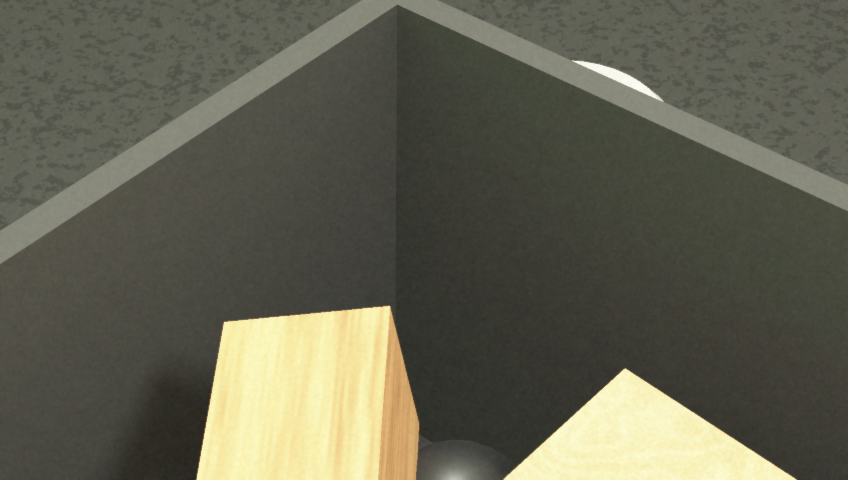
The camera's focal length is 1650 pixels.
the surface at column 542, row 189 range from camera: 0.456m
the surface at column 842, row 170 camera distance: 0.677m
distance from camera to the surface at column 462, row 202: 0.481m
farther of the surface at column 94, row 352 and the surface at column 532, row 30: the surface at column 532, row 30
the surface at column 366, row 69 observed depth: 0.457m
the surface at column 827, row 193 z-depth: 0.395m
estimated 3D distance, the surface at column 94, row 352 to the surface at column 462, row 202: 0.122m
